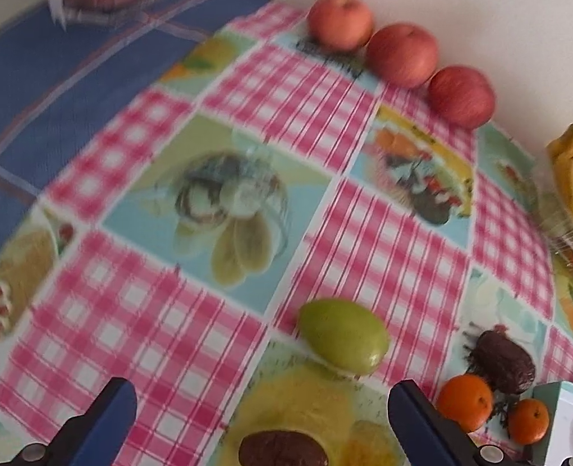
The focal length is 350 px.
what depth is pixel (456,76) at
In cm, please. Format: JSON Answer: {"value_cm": 30.3}
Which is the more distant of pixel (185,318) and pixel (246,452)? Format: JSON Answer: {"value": "pixel (185,318)"}
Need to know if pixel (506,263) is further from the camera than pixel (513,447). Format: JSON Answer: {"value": true}
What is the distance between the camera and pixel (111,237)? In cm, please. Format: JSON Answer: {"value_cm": 18.5}
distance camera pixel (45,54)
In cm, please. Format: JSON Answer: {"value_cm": 24.6}
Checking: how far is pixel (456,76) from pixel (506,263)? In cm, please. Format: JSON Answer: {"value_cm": 19.3}
